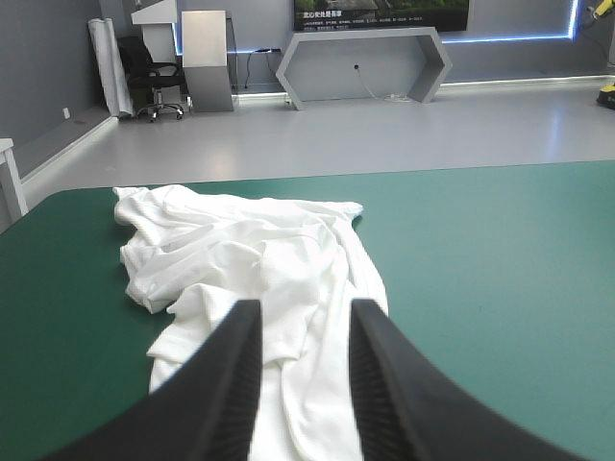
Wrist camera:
Input: What's the depth to point (95, 357)? I need it in meters. Number only.
Output: 0.354
Input: What is the distance between the camera and point (96, 254)? I need it in meters. Number only.
Output: 0.510
Input: How long would a straight line from point (389, 347) to point (95, 357) be? I need it in meters. Number only.
Output: 0.324
Input: Which object, point (94, 208) or point (389, 347), has more distance to the camera?
Output: point (94, 208)
Input: Depth of point (297, 327) from the viewer? I need it in meters. Number only.
Output: 0.354
Input: camera to point (478, 253) distance pls
I need it in meters. Number only.
Output: 0.472
